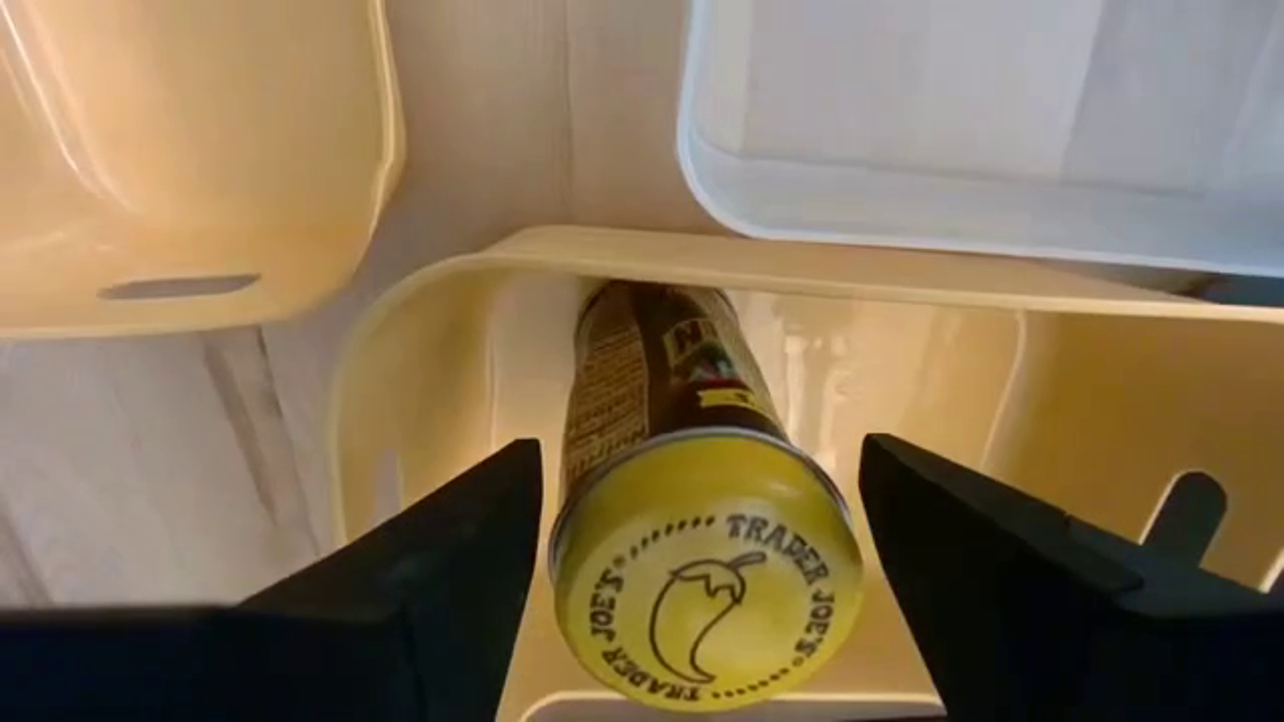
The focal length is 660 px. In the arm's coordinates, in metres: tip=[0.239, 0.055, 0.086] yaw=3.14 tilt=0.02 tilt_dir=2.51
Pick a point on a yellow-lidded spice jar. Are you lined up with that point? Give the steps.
Yellow-lidded spice jar: pixel (693, 572)
Spot straight below the gripper: (702, 470)
Gap right in the image ≈ -0.003 m
Gap up in the image ≈ -0.007 m
Image right, in the arm's axes = (cos(yaw), sin(yaw)) = (cos(3.14), sin(3.14)) = (-1.000, 0.002)
Image up, in the arm's axes = (-sin(yaw), cos(yaw)) = (-0.002, -1.000)
Move = gap right · image right + gap up · image up = -0.003 · (-1.000, 0.002) + (-0.007) · (-0.002, -1.000) = (0.003, 0.007) m
Goal = tip + move = (0.239, 0.055) + (0.003, 0.007) = (0.242, 0.062) m
Distance to move = √(0.003² + 0.007²) = 0.008 m
Lined up (within 0.02 m)? 0.008 < 0.02, so yes
